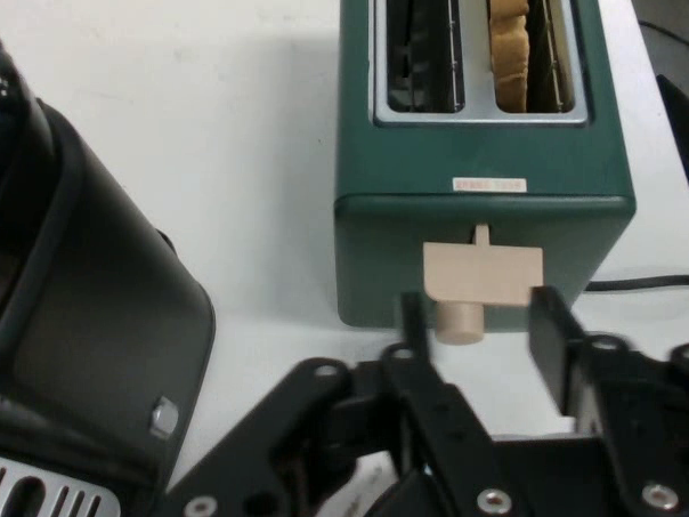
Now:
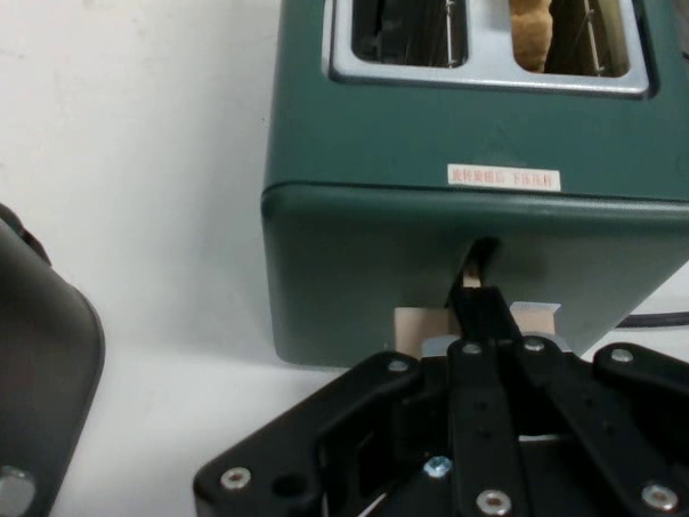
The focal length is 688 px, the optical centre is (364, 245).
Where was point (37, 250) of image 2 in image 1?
[170, 246]
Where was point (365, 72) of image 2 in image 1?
[397, 119]
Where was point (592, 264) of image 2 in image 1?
[555, 238]
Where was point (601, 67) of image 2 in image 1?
[561, 102]
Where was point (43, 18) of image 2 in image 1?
[145, 70]
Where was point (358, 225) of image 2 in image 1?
[396, 219]
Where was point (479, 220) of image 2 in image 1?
[474, 213]
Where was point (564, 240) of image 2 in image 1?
[532, 223]
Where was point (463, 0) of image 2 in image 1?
[461, 63]
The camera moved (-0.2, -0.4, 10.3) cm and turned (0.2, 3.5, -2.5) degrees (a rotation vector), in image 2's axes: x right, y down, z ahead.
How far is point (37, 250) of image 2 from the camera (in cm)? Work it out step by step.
Match in image 1: (170, 246)
Lens distortion: small
Without the rotation = (170, 246) rotated by (-0.2, -3.5, 2.5) degrees = (124, 239)
Disparity in x = 124 − 37 = 87 px
Pixels from centre = 124 − 364 = -240 px
Depth = (focal length × move right − pixels from centre × move ahead) ÷ disparity = (688 × (-0.2) − (-240) × 10.3) ÷ 87 = (-137.6 − (-2472)) ÷ 87 = 2334.4 ÷ 87 = 26.8 cm
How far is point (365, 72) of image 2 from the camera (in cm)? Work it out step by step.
Match in image 1: (397, 119)
Lens distortion: small
Without the rotation = (397, 119) rotated by (-0.2, -3.5, 2.5) degrees = (360, 122)
Disparity in y = 122 − 72 = 50 px
Pixels from centre = 122 − 245 = -123 px
Depth = (focal length × move down − pixels from centre × move ahead) ÷ disparity = (688 × (-0.4) − (-123) × 10.3) ÷ 50 = (-275.2 − (-1266.9)) ÷ 50 = 991.7 ÷ 50 = 19.8 cm
